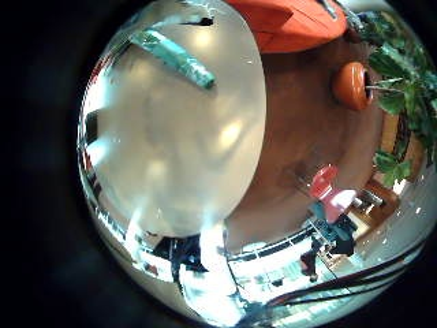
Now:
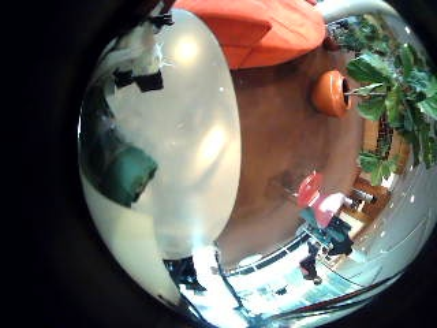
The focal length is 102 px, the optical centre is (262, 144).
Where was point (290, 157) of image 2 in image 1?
[306, 147]
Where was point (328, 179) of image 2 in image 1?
[340, 176]
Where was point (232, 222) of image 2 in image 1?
[243, 206]
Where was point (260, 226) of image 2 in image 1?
[269, 213]
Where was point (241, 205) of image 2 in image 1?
[253, 191]
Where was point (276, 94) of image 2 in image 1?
[296, 82]
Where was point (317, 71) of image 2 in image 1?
[339, 62]
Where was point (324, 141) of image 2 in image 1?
[342, 135]
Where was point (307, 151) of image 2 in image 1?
[325, 142]
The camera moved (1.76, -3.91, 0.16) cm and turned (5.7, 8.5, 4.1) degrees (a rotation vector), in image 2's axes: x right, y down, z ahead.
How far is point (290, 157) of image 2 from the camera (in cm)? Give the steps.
In image 1: (306, 147)
Lens distortion: small
With the camera's turn undone = (306, 147) rotated by (-5.7, -8.5, -4.1) degrees = (290, 154)
Shift in y = 154 − 157 = -3 px, too small to triangulate
Depth ≈ 139.2 cm
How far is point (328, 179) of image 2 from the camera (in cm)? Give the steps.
In image 1: (340, 176)
Lens distortion: too large to triangulate
Depth ≈ 224.6 cm
